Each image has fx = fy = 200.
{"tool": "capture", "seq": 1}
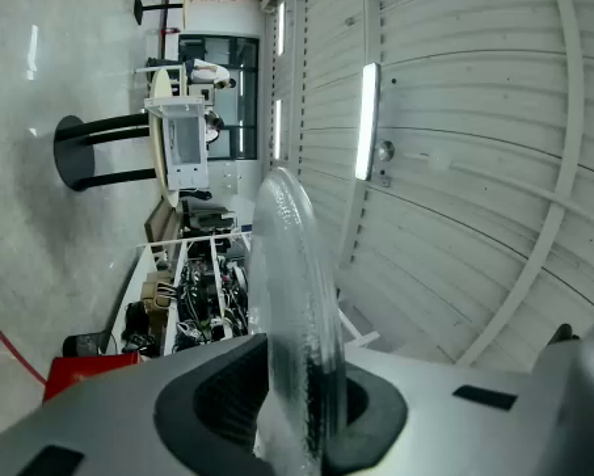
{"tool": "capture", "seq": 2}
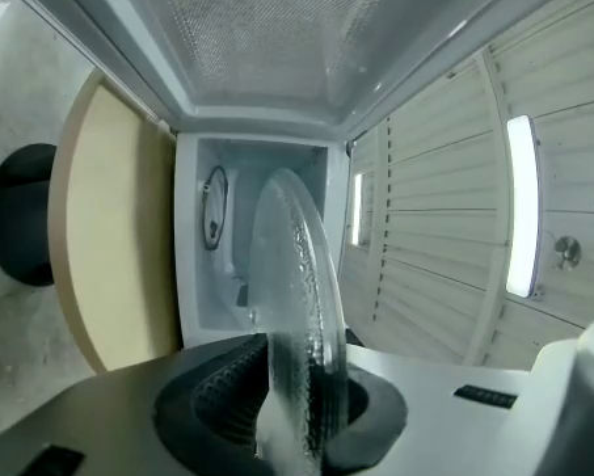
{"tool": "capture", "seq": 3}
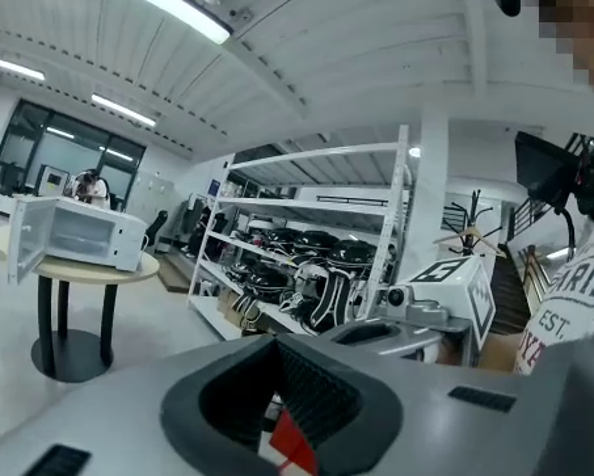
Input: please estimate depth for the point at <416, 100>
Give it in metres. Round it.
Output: roughly 1.8 m
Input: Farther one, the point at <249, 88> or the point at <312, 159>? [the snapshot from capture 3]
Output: the point at <249, 88>
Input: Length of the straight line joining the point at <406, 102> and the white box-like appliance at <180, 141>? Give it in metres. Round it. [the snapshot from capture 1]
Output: roughly 2.4 m
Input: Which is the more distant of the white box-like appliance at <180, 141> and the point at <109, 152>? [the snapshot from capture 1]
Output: the point at <109, 152>
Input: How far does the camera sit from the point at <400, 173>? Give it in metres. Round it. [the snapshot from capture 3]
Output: roughly 1.1 m
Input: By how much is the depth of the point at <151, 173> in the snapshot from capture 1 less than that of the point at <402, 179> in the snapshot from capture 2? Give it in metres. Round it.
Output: 1.7 m
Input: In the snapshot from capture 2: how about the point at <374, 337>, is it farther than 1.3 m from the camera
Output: yes
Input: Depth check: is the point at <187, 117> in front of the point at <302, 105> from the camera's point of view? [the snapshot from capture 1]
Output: yes
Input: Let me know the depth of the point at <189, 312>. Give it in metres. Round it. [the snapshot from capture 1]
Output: roughly 1.5 m
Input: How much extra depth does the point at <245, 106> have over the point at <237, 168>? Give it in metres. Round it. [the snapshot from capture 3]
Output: roughly 0.4 m
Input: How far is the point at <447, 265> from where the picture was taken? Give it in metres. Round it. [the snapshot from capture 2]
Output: roughly 2.1 m
